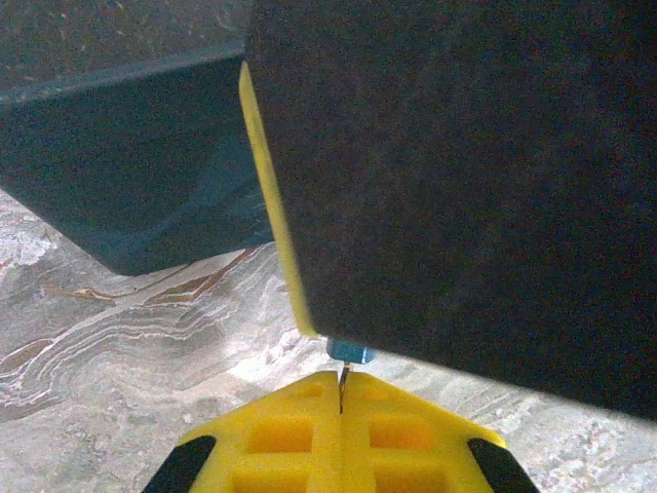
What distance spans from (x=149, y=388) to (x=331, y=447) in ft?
0.254

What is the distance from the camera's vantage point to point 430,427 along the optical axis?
0.068m

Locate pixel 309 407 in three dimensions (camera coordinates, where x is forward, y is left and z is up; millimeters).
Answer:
(75, 3, -30)

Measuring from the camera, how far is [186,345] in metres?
0.123

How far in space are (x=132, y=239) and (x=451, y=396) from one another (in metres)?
0.100

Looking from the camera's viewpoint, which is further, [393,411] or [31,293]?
[31,293]

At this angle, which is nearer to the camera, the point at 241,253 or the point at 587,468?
the point at 587,468

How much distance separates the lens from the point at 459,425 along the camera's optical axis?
0.068 meters

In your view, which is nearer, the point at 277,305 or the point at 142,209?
the point at 142,209

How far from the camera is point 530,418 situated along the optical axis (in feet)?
0.360

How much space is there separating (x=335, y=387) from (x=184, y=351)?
0.060 meters

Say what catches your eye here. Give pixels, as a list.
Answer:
- dark slab [462, 175]
- key [349, 354]

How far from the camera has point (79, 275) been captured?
135mm

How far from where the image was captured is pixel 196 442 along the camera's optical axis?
64 millimetres

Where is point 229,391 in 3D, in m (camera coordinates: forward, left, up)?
(0.116, 0.028, -0.042)

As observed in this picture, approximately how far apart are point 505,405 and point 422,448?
0.168ft

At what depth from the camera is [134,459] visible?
0.109 m

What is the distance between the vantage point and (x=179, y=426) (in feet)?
0.369
